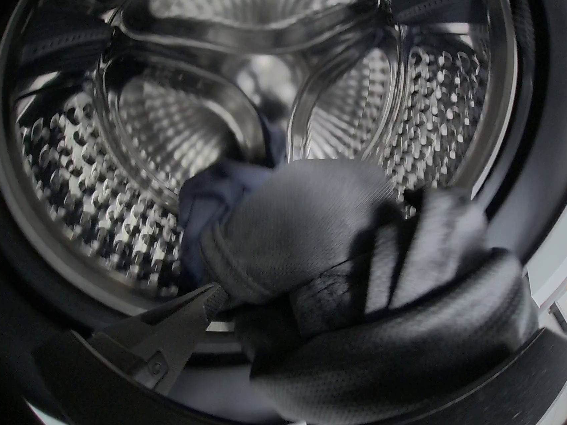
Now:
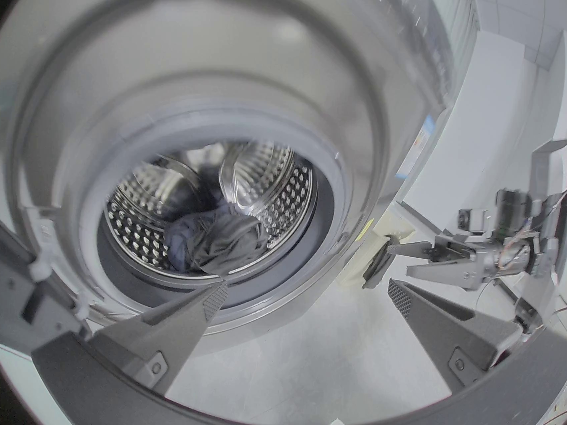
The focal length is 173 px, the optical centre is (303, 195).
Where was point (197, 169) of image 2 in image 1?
[254, 102]
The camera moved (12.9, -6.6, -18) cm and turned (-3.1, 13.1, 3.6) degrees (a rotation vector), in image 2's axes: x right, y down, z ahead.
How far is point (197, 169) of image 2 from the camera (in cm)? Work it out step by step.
Same point in image 1: (254, 102)
Lens distortion: too large to triangulate
Estimated depth ~ 35.8 cm
